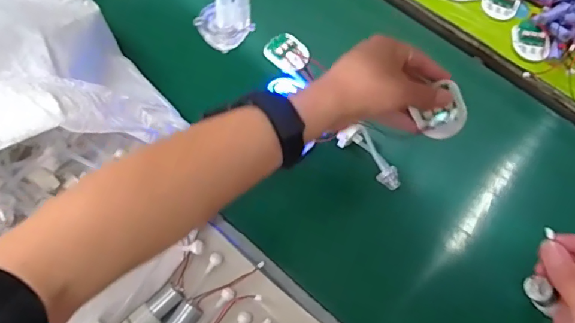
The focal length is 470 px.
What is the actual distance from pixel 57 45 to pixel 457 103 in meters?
0.40

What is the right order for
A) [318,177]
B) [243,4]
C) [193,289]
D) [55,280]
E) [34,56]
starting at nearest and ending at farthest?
1. [243,4]
2. [55,280]
3. [34,56]
4. [193,289]
5. [318,177]

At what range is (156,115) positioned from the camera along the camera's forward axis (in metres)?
0.49

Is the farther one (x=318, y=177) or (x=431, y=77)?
(x=318, y=177)

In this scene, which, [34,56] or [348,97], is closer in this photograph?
[348,97]

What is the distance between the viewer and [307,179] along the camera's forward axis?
0.67 m

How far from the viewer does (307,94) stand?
0.37 metres

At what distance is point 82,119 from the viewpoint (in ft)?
1.25

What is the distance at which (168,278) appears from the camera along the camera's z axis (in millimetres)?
493

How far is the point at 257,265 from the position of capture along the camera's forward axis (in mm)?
499

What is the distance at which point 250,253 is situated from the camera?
1.655 ft

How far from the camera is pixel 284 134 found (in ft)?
1.17

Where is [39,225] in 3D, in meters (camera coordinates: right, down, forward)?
(-0.149, 0.038, 0.286)

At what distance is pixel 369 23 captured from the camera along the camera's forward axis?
2.361 feet

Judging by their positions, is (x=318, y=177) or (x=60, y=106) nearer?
(x=60, y=106)

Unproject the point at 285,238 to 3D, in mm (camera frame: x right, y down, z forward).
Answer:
(-3, 110, 670)

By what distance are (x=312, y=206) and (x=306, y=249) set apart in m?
0.06

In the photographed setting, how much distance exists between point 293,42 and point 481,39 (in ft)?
0.85

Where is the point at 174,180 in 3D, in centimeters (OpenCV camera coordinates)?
(-7.6, 1.3, 32.0)

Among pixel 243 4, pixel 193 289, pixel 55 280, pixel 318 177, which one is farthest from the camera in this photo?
pixel 318 177

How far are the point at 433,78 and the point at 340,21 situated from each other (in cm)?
30.4

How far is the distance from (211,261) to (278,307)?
0.280 feet

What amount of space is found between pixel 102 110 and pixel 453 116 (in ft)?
1.09
